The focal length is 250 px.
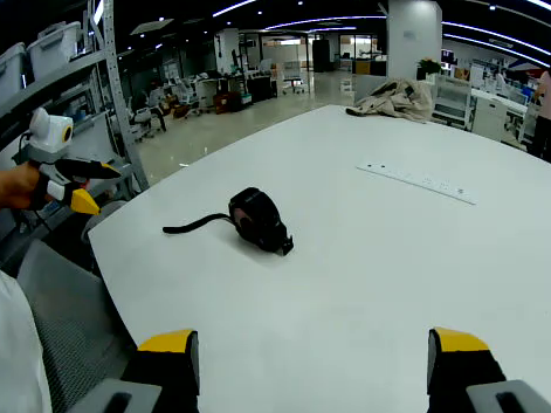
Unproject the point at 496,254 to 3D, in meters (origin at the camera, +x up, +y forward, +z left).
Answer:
(-0.079, 0.286, -0.365)

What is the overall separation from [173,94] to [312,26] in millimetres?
3844

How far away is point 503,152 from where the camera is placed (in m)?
0.60

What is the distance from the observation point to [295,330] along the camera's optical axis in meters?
0.27

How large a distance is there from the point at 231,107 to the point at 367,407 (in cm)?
492.9

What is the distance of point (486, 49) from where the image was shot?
351.2 cm

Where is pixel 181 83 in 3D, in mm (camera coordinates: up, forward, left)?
(2741, 4837, 2196)

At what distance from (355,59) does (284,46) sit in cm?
176.3

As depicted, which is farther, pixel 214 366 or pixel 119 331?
pixel 119 331

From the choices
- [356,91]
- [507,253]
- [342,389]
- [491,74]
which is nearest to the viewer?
[342,389]

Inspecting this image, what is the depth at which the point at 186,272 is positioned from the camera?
0.37 metres

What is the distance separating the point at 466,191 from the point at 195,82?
558.6 cm

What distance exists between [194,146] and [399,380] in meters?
3.29

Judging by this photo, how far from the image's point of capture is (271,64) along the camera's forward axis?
16.970ft

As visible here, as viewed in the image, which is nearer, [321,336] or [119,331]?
[321,336]

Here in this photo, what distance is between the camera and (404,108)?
93.1cm

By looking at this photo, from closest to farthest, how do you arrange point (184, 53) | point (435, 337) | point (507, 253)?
point (435, 337) → point (507, 253) → point (184, 53)

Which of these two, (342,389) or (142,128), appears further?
(142,128)

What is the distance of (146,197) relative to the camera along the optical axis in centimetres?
60.7

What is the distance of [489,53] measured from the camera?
11.472 ft

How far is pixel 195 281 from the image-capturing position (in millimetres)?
353

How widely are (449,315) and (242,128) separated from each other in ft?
11.60

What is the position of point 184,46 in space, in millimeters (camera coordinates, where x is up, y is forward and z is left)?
(4180, 5237, 2570)
